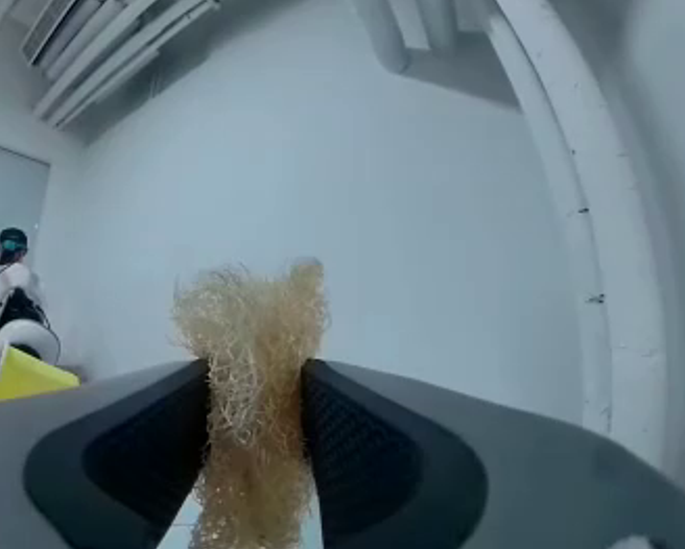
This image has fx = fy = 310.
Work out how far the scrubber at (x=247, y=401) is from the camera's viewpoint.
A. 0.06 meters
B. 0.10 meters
B.
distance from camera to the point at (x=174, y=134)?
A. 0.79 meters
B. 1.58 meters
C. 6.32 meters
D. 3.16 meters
B.
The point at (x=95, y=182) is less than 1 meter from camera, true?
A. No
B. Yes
A.
